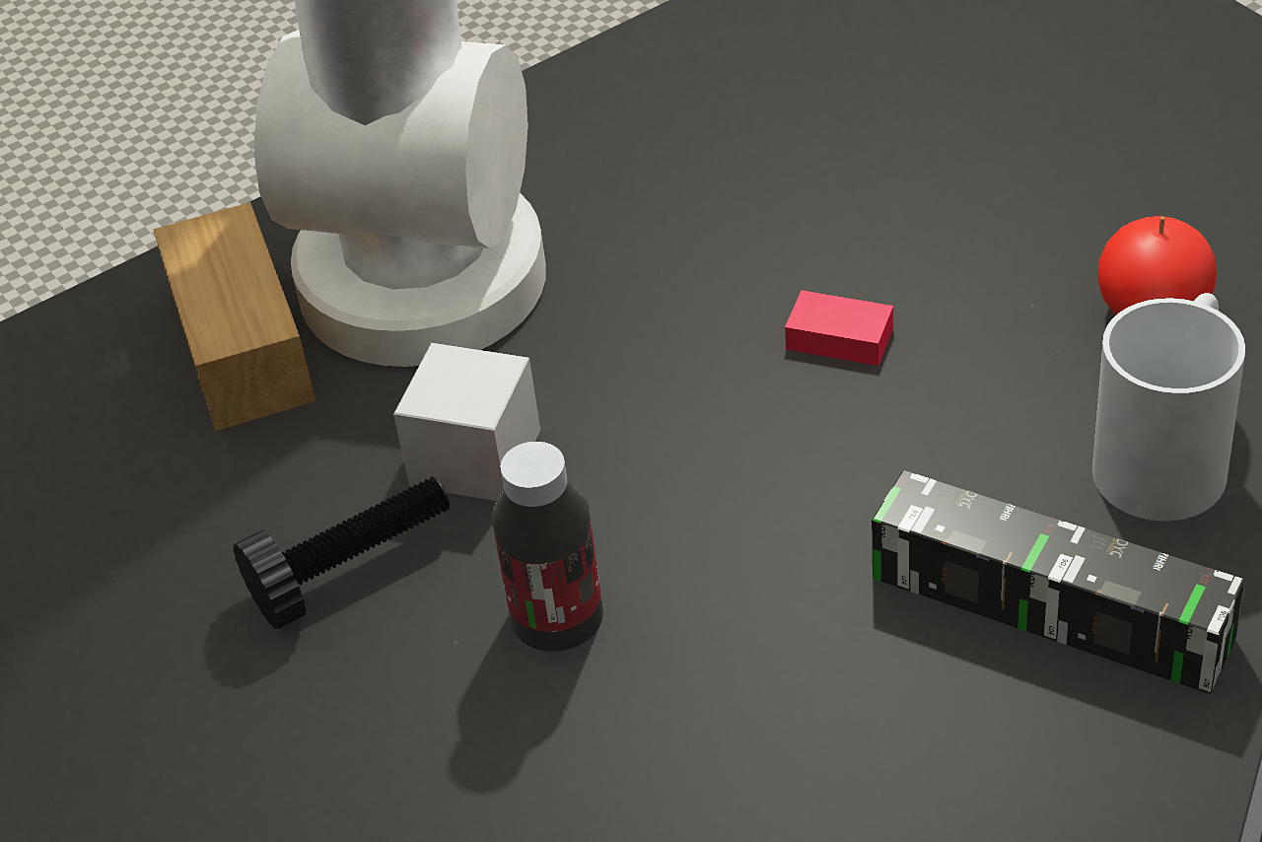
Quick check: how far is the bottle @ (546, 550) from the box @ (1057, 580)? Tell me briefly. Approximately 24.0 cm.
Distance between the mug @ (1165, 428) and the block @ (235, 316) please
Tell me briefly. About 50.0 cm.
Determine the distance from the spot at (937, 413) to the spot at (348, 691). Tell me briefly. Close to 34.7 cm.
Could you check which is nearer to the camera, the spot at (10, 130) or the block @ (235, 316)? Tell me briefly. the block @ (235, 316)
